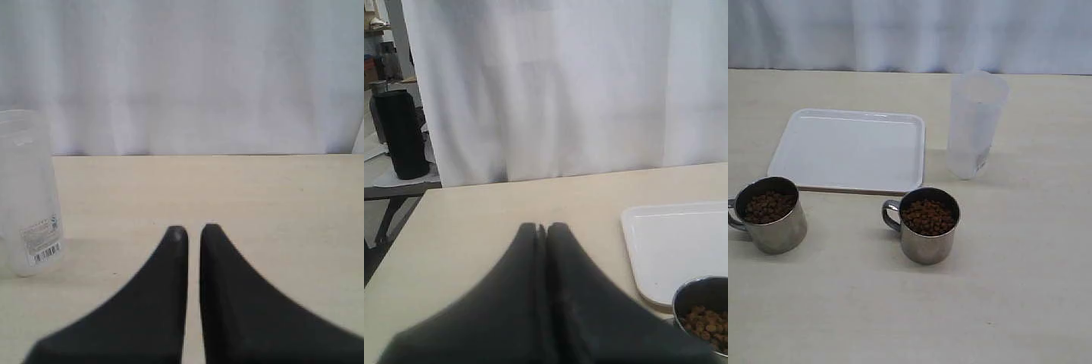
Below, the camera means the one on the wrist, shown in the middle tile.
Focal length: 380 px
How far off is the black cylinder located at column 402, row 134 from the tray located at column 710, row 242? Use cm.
65.6 cm
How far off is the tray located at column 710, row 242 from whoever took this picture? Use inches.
20.4 in
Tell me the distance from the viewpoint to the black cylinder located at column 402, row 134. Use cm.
84.0 cm
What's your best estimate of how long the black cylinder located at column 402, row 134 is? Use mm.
202 mm
